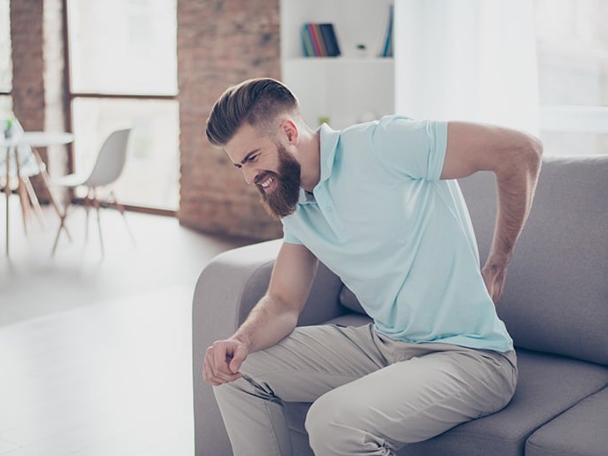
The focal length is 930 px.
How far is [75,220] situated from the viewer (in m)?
6.91

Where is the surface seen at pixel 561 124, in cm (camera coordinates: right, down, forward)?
(111, -45, 402)

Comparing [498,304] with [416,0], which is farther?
[416,0]

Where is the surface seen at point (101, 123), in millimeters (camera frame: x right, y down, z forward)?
(-1654, -856, 7560)

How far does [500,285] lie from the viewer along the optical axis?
209 cm

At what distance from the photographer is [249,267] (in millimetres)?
2293

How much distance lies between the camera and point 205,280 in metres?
2.34

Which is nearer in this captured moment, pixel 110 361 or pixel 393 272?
pixel 393 272

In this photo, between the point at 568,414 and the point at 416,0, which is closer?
the point at 568,414

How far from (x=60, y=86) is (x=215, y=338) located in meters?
5.75

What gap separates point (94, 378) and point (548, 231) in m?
1.85

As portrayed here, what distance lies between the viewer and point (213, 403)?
2393 millimetres

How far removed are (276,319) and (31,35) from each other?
6.07 metres

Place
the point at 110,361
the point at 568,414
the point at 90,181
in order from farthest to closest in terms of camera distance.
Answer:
the point at 90,181 → the point at 110,361 → the point at 568,414

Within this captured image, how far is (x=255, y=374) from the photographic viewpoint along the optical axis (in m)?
2.06

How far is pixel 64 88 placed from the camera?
7625mm

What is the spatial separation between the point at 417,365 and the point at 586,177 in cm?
69

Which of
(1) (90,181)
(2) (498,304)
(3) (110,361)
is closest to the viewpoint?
(2) (498,304)

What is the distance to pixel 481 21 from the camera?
3706 millimetres

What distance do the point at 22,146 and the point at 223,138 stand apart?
4626 mm

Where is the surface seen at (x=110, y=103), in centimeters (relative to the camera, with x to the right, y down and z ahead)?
(-156, -100, 744)

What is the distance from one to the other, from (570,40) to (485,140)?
7.76 feet

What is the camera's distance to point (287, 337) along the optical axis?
2138 millimetres
